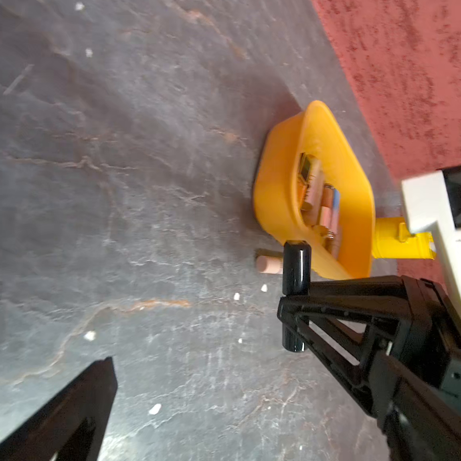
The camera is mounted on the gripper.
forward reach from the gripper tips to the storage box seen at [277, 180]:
20.4 centimeters
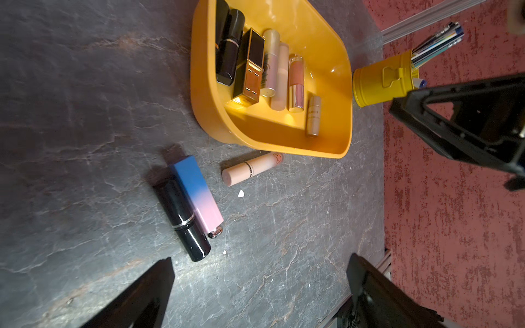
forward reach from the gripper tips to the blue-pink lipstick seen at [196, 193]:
7.6 centimeters
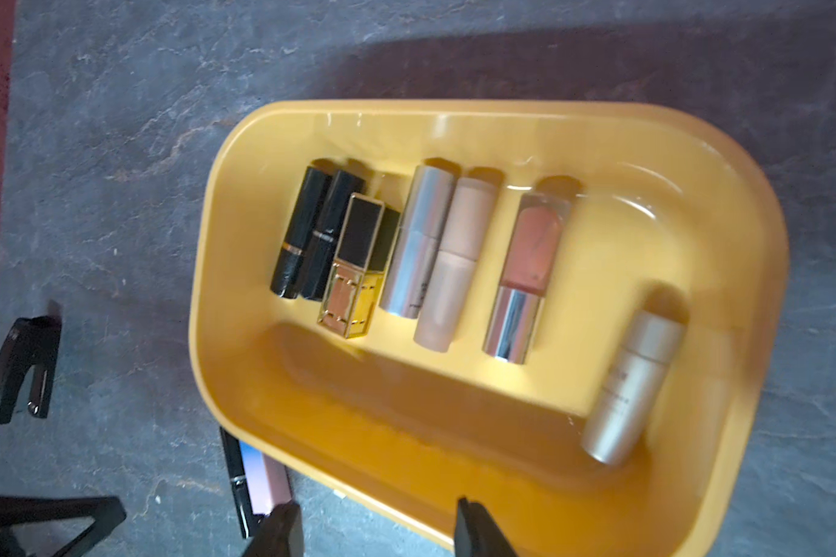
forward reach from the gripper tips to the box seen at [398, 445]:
10.5 centimeters
